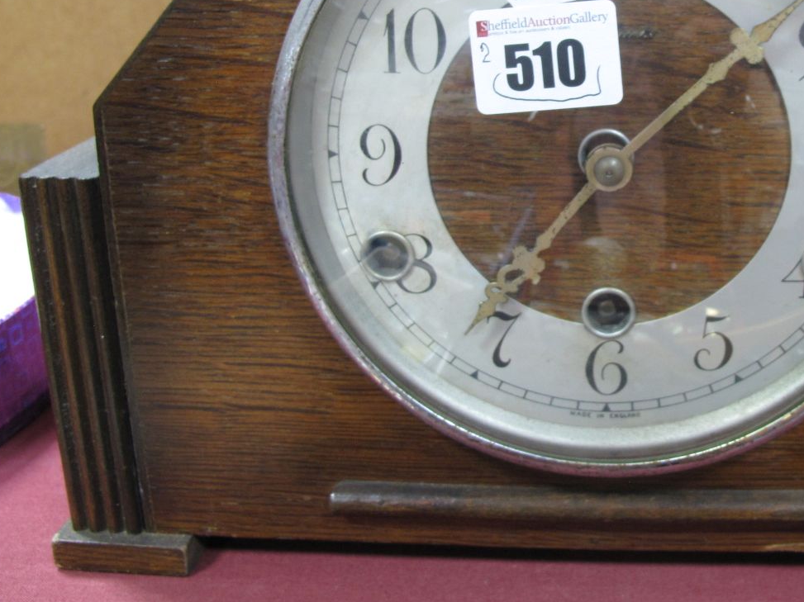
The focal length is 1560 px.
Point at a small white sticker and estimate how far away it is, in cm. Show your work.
Pixel: (546, 58)
Edges: (472, 63), (617, 51)
Apparent size = sqrt((617 - 472)^2 + (63 - 51)^2) = 145 px
Real size: about 3.9 cm
Distance = focal length * real size / apparent size = 1560 * 3.9 / 145 = 42.0 cm
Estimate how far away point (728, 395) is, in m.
0.436
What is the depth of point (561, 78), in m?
0.415
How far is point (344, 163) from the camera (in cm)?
42.2
